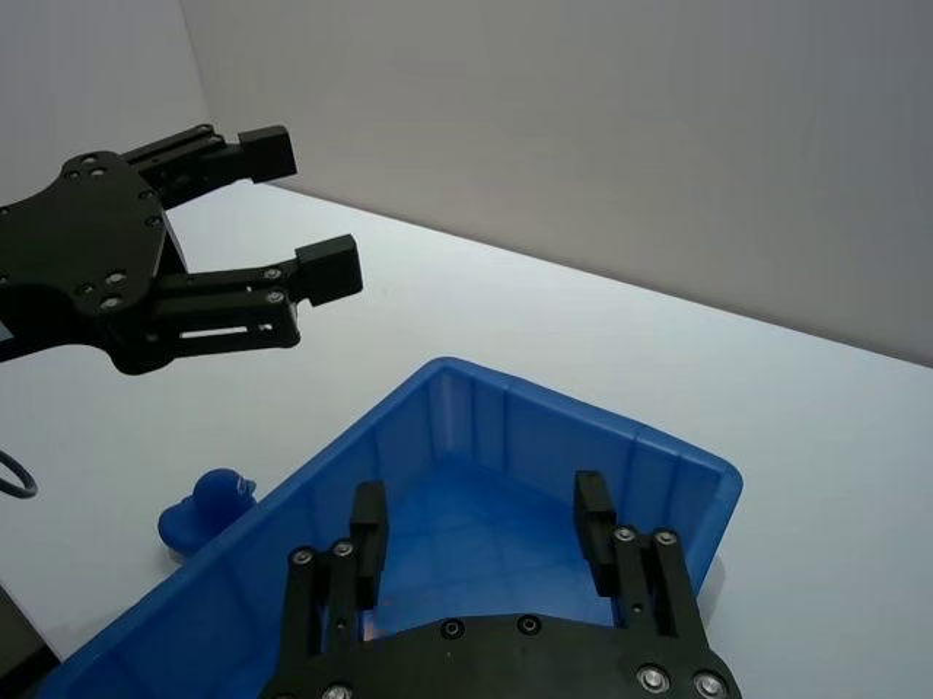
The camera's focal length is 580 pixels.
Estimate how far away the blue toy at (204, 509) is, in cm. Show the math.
Real size ≈ 5.4 cm
Edges: (165, 542), (244, 477)
Size in the image = √((244 - 165)² + (542 - 477)²) = 102 px
Depth = focal length × real size / size in the image = 580 × 5.4 / 102 = 30.7 cm
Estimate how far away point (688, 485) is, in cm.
27.7
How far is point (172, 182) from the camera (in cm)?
20.9
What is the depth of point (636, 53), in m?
0.452
